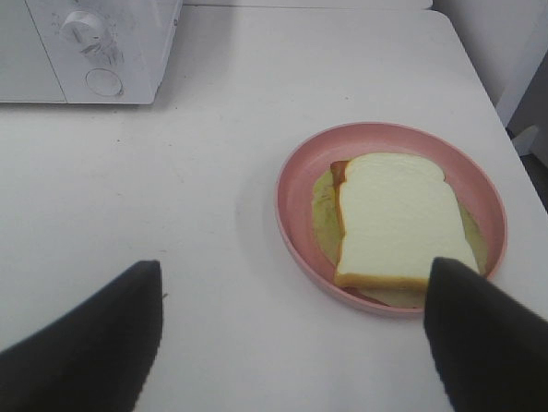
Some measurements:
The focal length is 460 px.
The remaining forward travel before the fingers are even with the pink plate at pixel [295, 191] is 30.5 centimetres.
